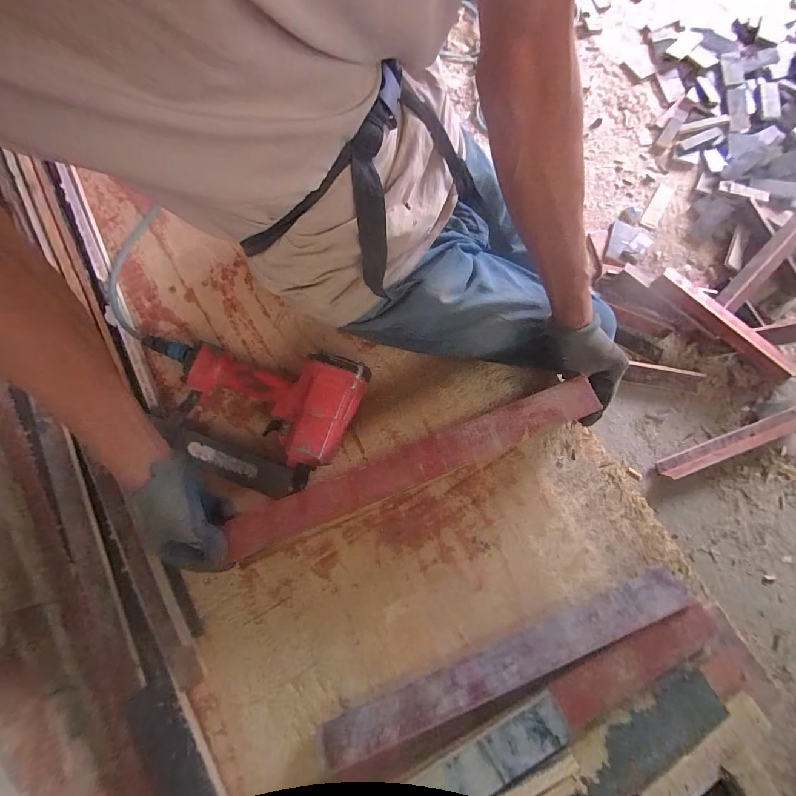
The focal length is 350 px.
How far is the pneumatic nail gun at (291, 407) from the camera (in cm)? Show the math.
Edges: (142, 345), (369, 369)
Real span ~ 32.9 cm
Span in pixels = sqrt((369 - 142)**2 + (369 - 345)**2) = 228 px
Depth = focal length * real span / span in pixels = 350 * 32.9 / 228 = 50.5 cm
